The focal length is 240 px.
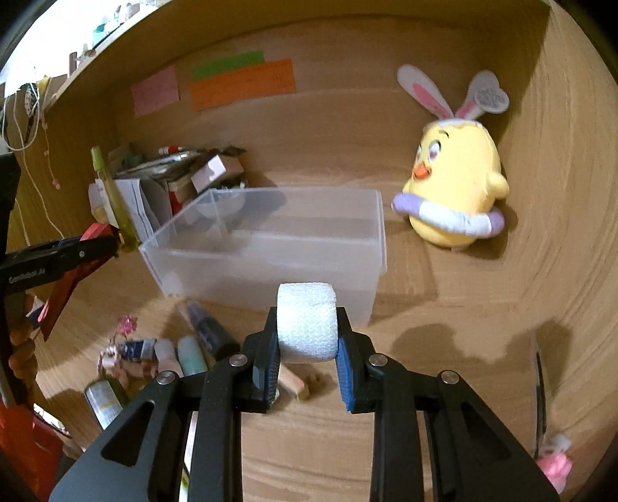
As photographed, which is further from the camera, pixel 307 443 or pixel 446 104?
pixel 446 104

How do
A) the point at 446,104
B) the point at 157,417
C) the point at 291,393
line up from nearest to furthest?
the point at 157,417
the point at 291,393
the point at 446,104

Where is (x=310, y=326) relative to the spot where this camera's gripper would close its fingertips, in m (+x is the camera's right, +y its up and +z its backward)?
(0.002, 0.008, 0.033)

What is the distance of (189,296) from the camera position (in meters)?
0.27

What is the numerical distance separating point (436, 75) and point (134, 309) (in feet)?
1.86

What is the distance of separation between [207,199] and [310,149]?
0.19m

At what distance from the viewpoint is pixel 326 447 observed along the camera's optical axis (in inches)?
5.14

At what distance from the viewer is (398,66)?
0.870 ft

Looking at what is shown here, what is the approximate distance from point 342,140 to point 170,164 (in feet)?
0.95

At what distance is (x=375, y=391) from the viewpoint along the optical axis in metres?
0.06

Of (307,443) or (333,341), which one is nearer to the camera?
(333,341)

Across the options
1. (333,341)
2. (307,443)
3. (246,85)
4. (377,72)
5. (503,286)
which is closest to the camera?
(333,341)

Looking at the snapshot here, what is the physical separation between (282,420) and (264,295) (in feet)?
0.39

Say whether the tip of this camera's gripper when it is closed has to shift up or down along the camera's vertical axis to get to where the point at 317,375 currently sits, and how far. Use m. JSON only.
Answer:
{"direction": "down", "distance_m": 0.062}

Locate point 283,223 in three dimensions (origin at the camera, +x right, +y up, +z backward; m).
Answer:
(-0.031, 0.050, -0.351)

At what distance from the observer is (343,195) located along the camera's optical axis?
0.998 feet

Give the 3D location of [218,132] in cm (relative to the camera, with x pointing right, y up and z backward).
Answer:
(-16.6, 24.0, -39.5)

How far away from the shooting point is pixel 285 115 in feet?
1.18

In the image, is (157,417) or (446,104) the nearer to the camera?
(157,417)

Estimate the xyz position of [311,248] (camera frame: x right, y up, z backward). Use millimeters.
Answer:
(10, 11, -328)

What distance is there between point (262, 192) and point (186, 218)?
11.4 centimetres

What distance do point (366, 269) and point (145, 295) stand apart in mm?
293

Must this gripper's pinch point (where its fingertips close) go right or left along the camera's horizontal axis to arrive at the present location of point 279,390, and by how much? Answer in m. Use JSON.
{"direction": "left", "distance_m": 0.021}

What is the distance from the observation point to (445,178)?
0.23 metres

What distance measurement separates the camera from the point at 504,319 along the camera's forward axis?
189 millimetres

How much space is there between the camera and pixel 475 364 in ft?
0.53

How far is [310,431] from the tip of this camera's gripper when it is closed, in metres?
0.09
